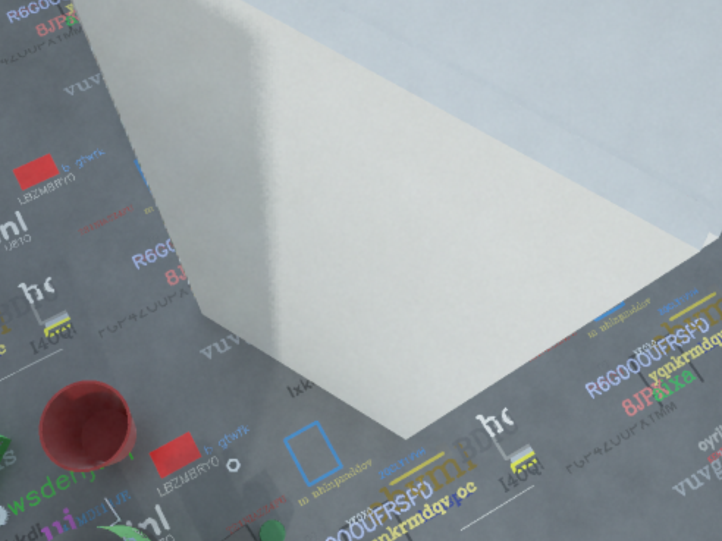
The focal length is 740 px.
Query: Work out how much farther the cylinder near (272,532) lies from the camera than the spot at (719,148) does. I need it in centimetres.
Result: 49.4 centimetres.
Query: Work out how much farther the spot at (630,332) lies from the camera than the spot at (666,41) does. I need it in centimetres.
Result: 61.2 centimetres.
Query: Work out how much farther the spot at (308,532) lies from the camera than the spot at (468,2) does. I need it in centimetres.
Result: 50.9 centimetres.
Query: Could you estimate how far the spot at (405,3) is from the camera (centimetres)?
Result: 26.3 centimetres.
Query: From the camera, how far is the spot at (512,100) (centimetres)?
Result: 25.5 centimetres.
